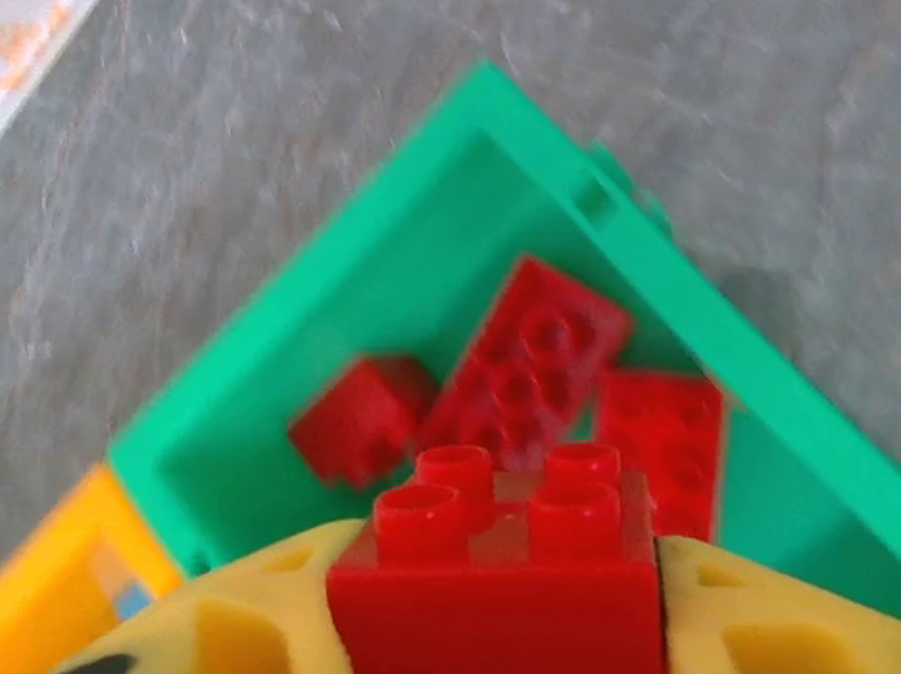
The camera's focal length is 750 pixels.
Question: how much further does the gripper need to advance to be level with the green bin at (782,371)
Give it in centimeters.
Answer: 3.9 cm

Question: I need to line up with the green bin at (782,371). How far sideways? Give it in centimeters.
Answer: right: 4.3 cm

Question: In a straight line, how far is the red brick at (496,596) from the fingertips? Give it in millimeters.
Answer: 31 mm

